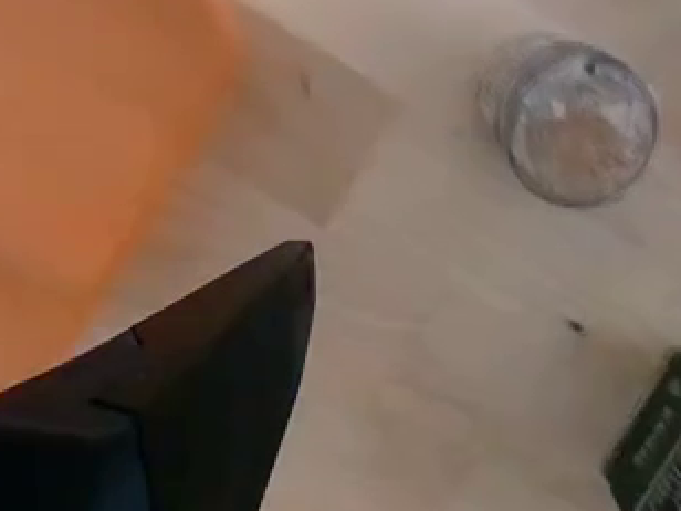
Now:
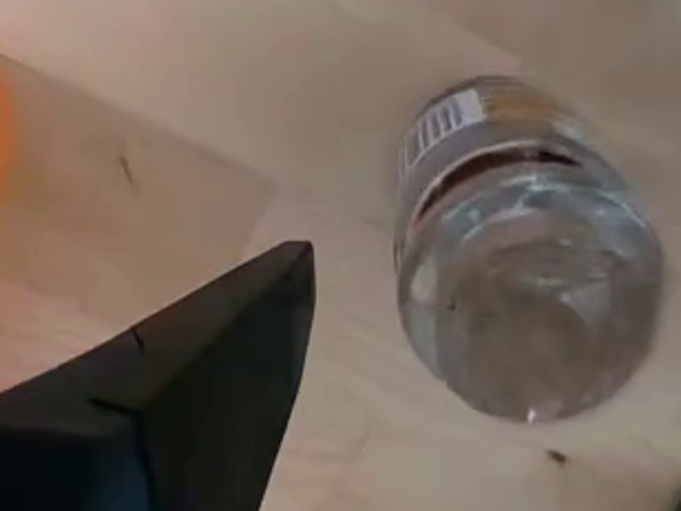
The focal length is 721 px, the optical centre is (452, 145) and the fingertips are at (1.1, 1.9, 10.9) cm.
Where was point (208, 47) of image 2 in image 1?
[366, 6]
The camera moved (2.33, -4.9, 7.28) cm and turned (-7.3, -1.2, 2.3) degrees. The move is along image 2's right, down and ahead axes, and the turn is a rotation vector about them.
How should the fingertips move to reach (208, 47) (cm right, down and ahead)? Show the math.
Same point in image 1: (366, 6)
Lens distortion: small
Without the rotation = (366, 6) rotated by (7.3, 1.2, -2.3) degrees = (371, -88)
Shift in x = 371 - 208 = 163 px
Pixels from centre = 371 - 452 = -81 px
Depth = (focal length · move right - pixels from centre · move ahead) / shift = (721 · 2.33 - (-81) · 7.28) / 163 = (1679.93 - (-589.68)) / 163 = 2269.61 / 163 = 13.9 cm
Right of the camera = (x - centre x) · depth / focal length = (208 - 452) · 13.9 / 721 = -4.7 cm
Down from the camera = (y - centre y) · depth / focal length = (47 - 145) · 13.9 / 721 = -1.9 cm
From the fingertips = (right, down, depth) - fingertips = (-4.7, -1.9, 13.9) - (1.1, 1.9, 10.9) = (-5.8, -3.8, 3.0) cm
Would the fingertips close on that exact spot? no
